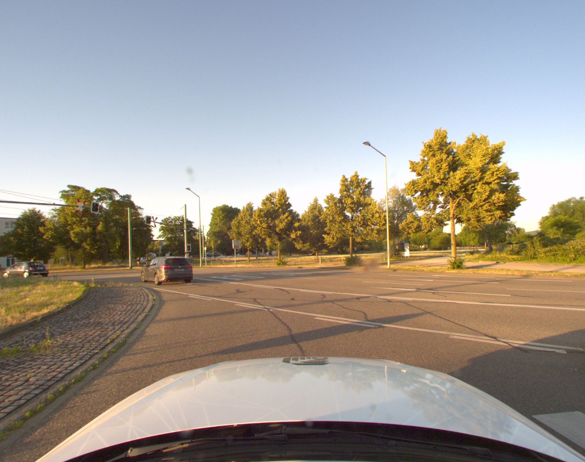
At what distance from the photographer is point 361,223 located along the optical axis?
2649 centimetres

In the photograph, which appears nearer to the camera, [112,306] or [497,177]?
[112,306]

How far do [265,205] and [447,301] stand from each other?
90.8 feet

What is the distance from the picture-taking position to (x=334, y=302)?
818cm

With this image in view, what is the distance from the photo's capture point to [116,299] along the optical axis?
9.41m

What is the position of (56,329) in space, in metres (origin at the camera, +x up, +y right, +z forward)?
(-1.93, -4.64, 5.60)

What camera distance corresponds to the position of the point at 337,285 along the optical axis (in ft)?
42.0

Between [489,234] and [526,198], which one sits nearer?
[526,198]

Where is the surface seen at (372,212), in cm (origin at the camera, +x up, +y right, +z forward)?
(162, 750, 2605)

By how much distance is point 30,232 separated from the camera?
46.7 m

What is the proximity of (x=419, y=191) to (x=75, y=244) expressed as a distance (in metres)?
45.3

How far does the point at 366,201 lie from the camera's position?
88.6 feet

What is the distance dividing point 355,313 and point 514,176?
19564 mm

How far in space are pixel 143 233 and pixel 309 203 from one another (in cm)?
4010

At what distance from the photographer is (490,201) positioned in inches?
689

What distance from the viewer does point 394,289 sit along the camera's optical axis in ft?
35.6

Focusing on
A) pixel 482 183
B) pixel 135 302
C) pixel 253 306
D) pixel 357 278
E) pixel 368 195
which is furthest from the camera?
pixel 368 195

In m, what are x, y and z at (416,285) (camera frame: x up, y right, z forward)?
(-2.38, 5.49, 12.07)

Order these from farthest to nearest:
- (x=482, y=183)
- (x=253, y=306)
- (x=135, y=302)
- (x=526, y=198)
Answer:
(x=526, y=198)
(x=482, y=183)
(x=135, y=302)
(x=253, y=306)

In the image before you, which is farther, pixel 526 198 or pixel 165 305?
pixel 526 198

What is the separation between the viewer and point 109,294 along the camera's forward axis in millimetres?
10641

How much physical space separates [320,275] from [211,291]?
892 cm

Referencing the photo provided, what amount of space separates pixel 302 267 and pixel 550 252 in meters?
22.7
